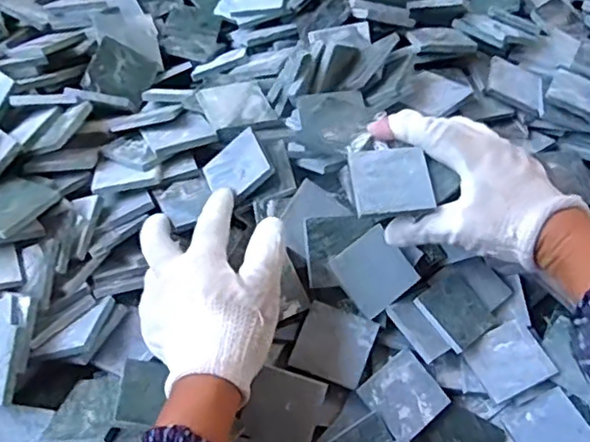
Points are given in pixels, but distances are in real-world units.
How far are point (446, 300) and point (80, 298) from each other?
0.256 m

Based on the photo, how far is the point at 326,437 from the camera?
1.258 feet

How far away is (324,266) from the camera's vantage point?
42.3 centimetres

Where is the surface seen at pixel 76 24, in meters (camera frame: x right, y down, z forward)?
(-0.190, -0.168, 0.596)

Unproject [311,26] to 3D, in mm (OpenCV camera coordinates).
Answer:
(18, -162, 558)

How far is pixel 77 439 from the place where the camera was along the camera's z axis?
1.205ft

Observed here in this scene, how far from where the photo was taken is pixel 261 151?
44.9 cm

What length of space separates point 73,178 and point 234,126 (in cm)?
12.7

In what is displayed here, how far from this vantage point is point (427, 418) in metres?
0.394

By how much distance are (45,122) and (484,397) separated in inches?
15.05

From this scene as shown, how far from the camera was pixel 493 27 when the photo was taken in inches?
21.29

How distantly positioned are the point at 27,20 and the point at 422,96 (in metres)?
0.366

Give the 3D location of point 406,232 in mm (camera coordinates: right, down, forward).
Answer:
(74, 9, 393)

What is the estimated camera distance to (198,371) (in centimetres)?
32.7

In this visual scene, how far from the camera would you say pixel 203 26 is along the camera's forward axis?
63.3cm

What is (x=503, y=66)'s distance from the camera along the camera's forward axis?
21.22 inches

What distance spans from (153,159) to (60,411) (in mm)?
191

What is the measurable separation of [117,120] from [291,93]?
0.450 ft
